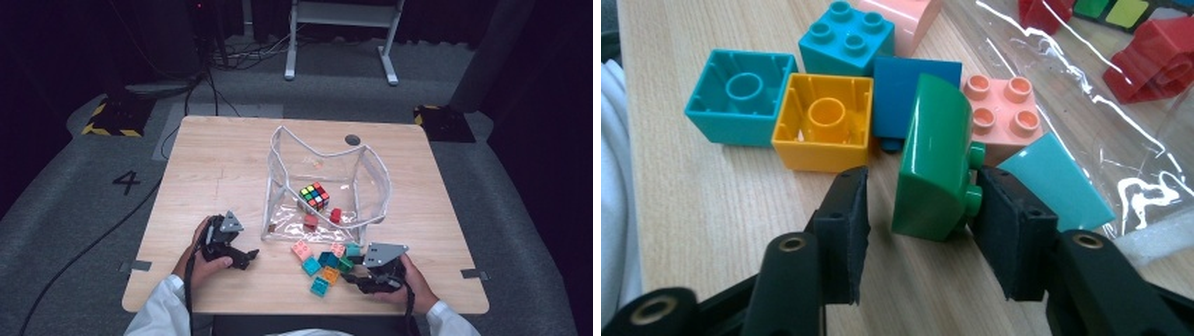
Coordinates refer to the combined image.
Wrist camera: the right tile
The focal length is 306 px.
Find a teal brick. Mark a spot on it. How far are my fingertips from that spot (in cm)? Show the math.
Where the fingertips would meet: pixel (921, 185), depth ~ 11.2 cm
Teal brick: pixel (741, 95), depth ~ 11.7 cm
Ahead = object depth - fingertip depth = 11.7 - 11.2 = 0.5 cm
Right of the fingertips ~ -6.9 cm
Down from the fingertips ~ -3.4 cm
Straight-line distance = sqrt(ahead**2 + right**2 + down**2) = sqrt(0.5**2 + (-6.9)**2 + (-3.4)**2) = 7.7 cm
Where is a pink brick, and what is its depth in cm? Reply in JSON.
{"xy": [1002, 110], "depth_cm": 11.5}
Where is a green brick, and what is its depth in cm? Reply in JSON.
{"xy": [934, 161], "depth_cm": 7.1}
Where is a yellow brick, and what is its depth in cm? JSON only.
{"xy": [825, 122], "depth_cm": 11.5}
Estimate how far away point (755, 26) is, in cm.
15.8
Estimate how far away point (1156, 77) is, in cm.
13.0
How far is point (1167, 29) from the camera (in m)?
0.125
